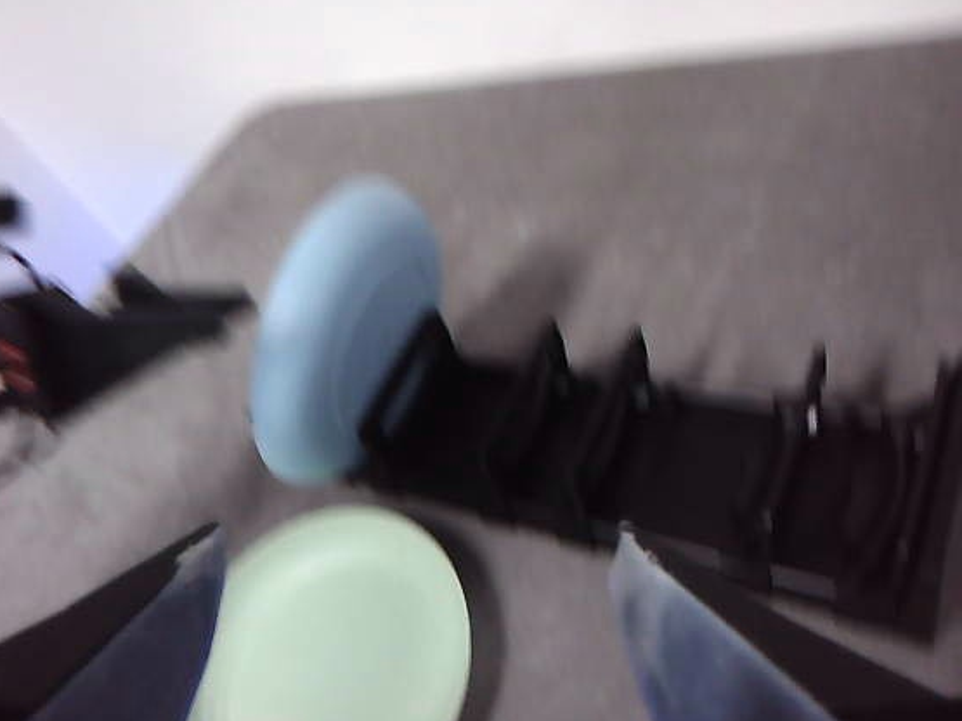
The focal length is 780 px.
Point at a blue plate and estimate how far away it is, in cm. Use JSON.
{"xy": [359, 278], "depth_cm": 43.2}
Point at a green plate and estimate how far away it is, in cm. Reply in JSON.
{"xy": [335, 671], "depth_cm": 47.8}
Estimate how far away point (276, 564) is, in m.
0.53
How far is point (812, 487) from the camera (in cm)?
41.4
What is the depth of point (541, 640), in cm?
43.9
